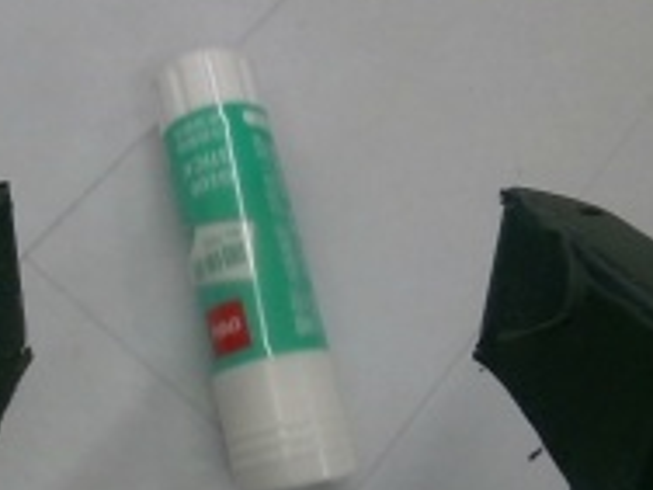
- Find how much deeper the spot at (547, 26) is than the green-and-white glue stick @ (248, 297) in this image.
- About 6.7cm.
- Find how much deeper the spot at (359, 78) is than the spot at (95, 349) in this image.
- About 3.8cm.
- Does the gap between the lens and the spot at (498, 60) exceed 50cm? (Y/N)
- N.
